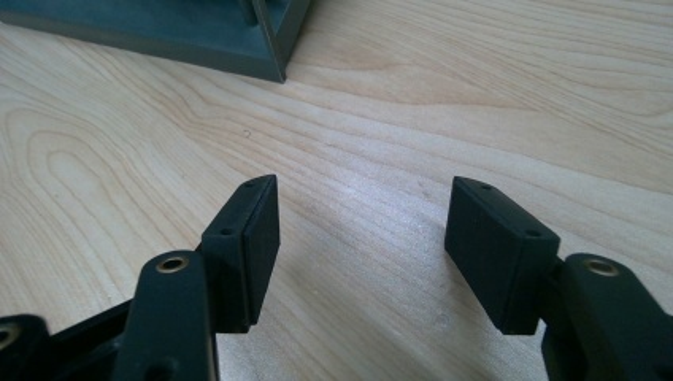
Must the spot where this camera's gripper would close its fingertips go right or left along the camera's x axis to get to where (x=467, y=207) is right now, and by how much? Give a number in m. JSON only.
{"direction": "right", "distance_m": 0.023}

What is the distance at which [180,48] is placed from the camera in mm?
170

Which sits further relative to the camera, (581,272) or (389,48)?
(389,48)

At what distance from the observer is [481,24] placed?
0.528ft

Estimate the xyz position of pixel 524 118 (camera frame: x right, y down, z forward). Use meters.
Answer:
(0.072, -0.027, 0.130)

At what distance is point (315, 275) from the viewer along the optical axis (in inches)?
4.37

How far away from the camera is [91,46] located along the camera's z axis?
7.88 inches

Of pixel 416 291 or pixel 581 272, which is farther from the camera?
pixel 416 291

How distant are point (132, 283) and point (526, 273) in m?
0.12

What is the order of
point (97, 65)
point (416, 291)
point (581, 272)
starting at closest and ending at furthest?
1. point (581, 272)
2. point (416, 291)
3. point (97, 65)

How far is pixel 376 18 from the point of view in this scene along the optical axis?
17.4 centimetres

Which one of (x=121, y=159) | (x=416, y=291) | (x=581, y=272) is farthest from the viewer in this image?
(x=121, y=159)

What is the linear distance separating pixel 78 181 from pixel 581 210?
7.61 inches

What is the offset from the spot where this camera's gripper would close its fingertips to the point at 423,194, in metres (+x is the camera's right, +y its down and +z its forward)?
(0.021, -0.005, 0.008)

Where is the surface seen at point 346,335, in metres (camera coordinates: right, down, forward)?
(0.003, 0.042, 0.100)

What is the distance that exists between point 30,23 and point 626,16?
325mm

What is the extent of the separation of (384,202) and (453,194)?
0.110 ft

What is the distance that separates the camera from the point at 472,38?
0.16 m

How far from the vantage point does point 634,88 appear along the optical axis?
0.13 metres

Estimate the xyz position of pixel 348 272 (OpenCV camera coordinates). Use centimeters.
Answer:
(0.4, 2.6, 11.0)

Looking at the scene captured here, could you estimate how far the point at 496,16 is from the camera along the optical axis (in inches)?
6.39

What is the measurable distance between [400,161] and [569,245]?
60 mm

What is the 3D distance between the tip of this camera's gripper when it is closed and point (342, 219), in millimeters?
11

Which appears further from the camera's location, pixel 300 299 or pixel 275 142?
pixel 275 142

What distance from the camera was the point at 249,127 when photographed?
5.83 inches

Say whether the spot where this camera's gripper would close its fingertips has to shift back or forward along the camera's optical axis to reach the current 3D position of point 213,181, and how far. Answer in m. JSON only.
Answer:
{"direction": "forward", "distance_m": 0.024}

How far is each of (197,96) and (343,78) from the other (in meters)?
0.07
